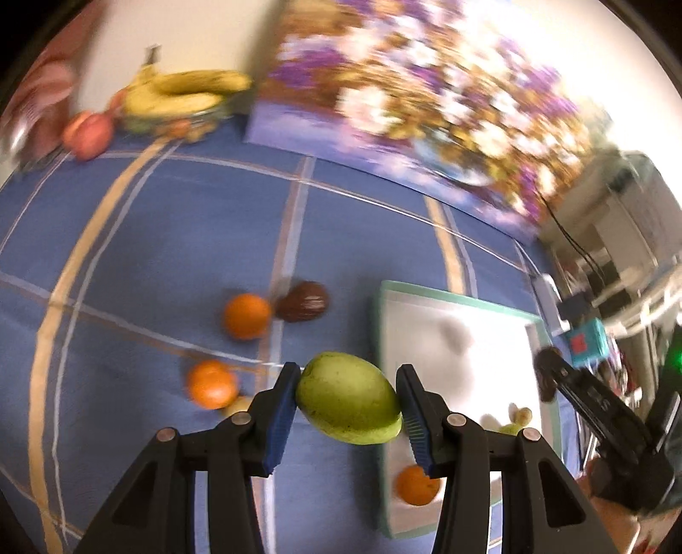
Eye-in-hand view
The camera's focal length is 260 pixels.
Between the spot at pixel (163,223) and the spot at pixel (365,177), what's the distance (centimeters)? 27.5cm.
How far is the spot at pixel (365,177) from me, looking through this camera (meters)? 0.351m.
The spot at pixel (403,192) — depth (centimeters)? 36.7cm.
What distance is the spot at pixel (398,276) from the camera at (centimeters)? 28.0cm.
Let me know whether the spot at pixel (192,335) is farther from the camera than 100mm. Yes.
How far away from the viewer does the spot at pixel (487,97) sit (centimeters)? 25.1cm.
